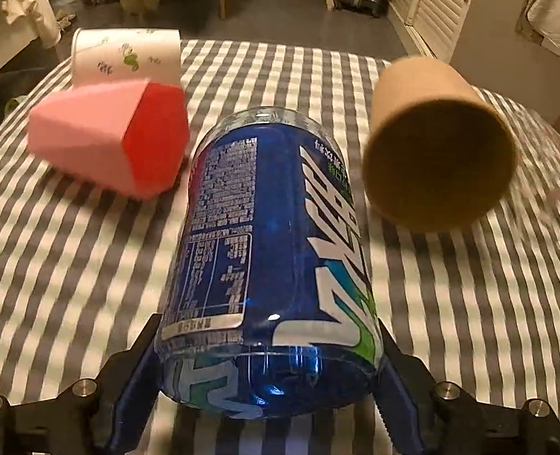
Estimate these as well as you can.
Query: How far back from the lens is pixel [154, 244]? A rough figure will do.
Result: 17 cm
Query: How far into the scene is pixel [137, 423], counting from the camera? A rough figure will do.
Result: 7 cm
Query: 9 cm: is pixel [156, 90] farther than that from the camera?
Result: yes
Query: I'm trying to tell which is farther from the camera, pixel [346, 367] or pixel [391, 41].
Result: pixel [391, 41]
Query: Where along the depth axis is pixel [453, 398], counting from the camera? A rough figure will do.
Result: 7 cm
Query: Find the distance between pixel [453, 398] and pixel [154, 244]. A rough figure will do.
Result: 15 cm
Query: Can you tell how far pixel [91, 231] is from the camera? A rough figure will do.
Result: 17 cm
